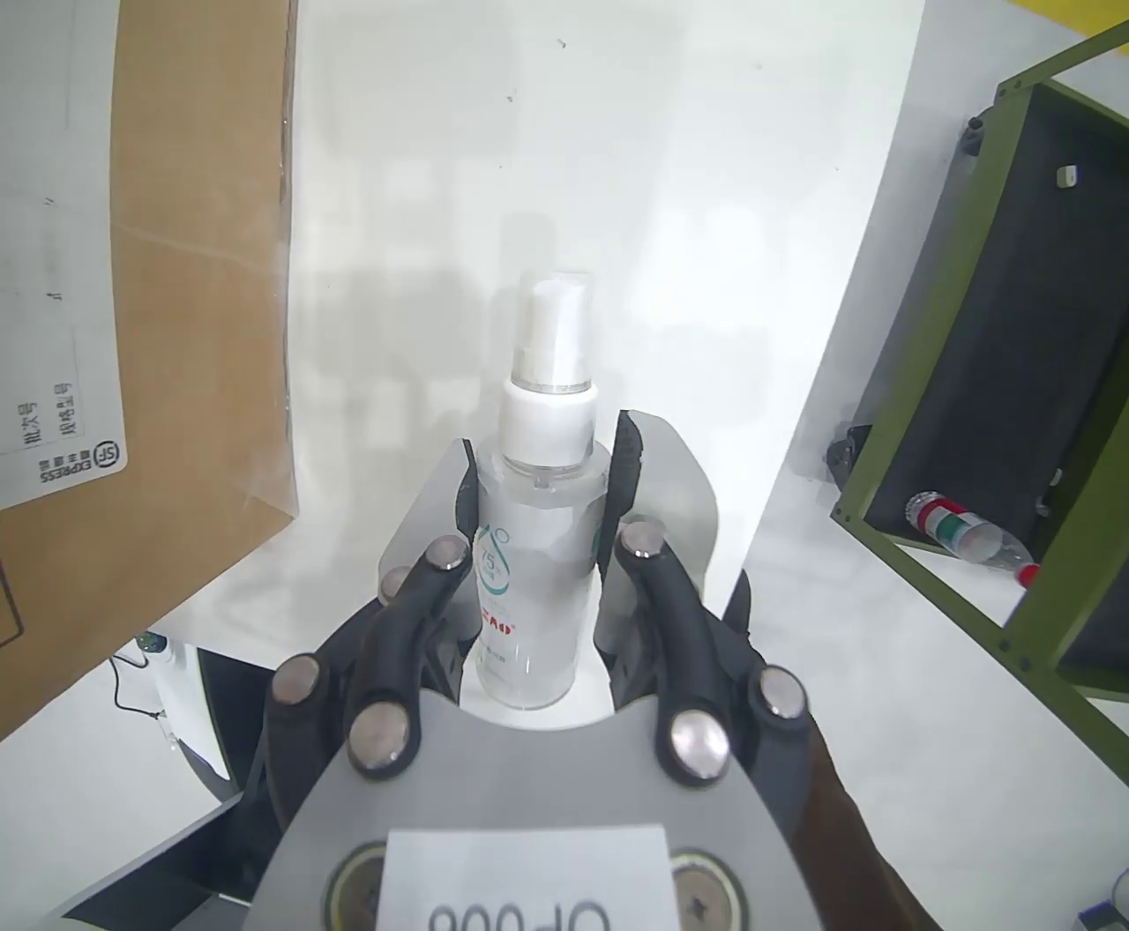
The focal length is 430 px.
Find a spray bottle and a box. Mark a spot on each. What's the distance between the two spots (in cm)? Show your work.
Spray bottle: pixel (542, 470), depth ≈ 10.9 cm
Box: pixel (100, 557), depth ≈ 10.7 cm
Offset in the image plane ≈ 12.1 cm
Depth offset = 10.9 - 10.7 = 0.2 cm
Distance = sqrt(offset in the image plane^2 + depth offset^2) = sqrt(12.1^2 + 0.2^2) = 12.1 cm
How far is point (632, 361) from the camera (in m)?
0.155
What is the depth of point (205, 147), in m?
0.116
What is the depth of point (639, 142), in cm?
13.4
